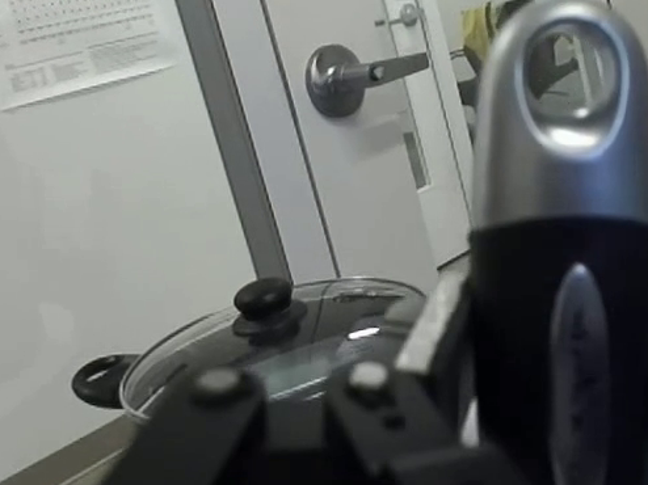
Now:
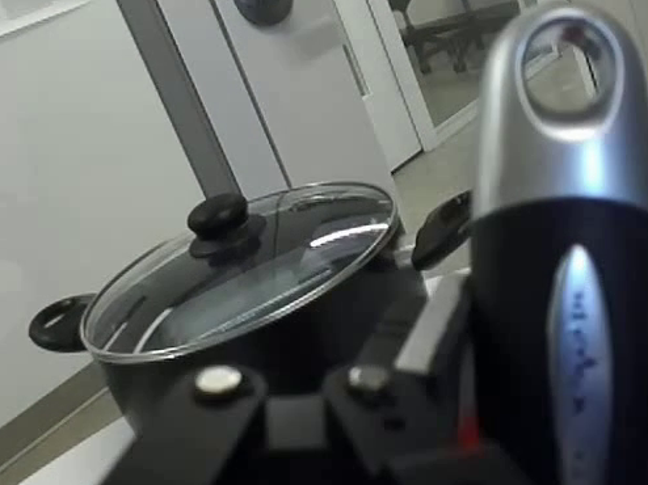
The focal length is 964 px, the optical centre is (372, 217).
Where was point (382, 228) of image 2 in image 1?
hidden
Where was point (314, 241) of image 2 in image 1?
[352, 334]
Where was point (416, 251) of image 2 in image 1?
hidden
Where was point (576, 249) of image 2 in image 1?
moved
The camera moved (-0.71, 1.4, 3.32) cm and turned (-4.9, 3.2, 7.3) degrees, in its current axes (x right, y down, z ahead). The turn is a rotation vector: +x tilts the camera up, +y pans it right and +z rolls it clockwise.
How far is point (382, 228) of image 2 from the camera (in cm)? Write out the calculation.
Match in image 1: hidden, so can't triangulate
Depth ≈ 72.2 cm
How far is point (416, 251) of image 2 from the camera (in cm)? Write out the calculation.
Match in image 1: hidden, so can't triangulate
Depth ≈ 66.5 cm
